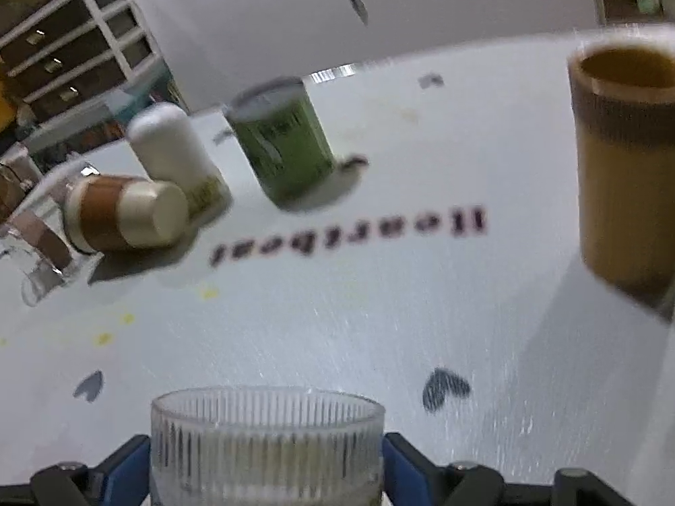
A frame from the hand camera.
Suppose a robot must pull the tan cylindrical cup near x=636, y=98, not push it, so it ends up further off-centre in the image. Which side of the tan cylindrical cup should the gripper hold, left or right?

right

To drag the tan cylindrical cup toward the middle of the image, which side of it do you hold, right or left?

left

